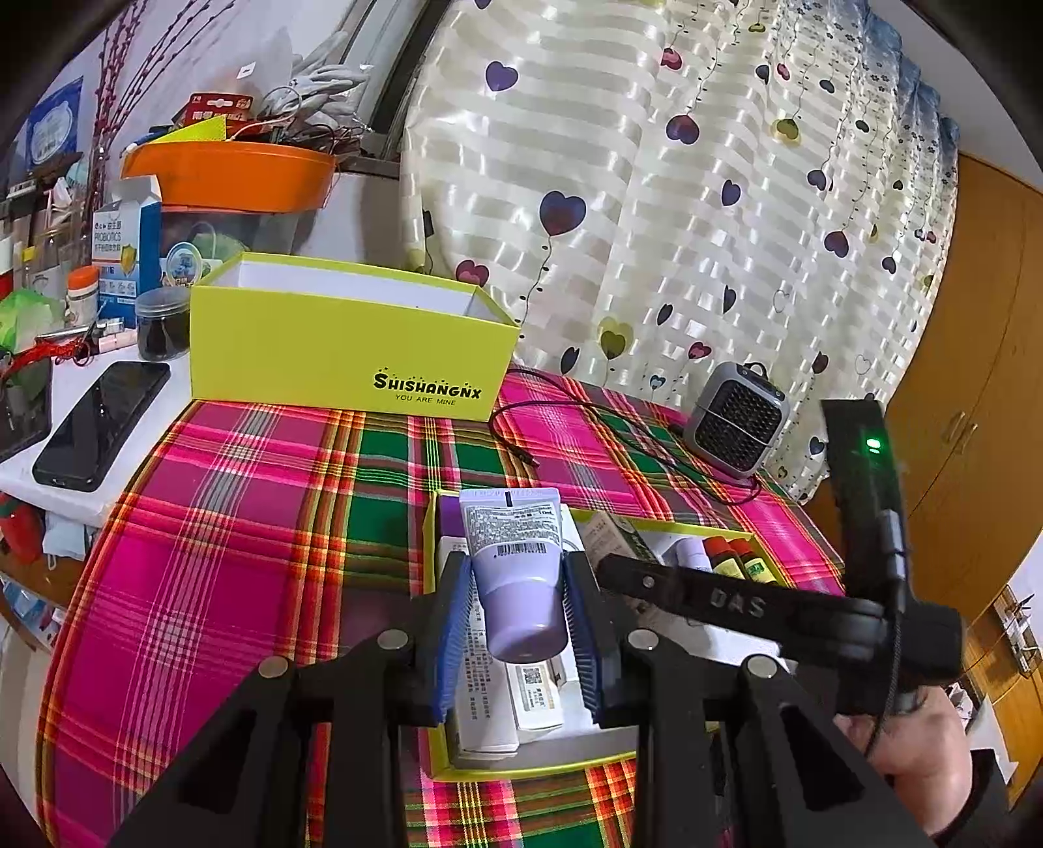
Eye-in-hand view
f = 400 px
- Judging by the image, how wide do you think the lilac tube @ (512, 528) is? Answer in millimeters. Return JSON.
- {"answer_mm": 25}
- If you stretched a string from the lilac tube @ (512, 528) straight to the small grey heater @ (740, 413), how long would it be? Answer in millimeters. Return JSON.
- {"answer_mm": 435}
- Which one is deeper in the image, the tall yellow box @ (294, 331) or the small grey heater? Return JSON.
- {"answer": "small grey heater"}
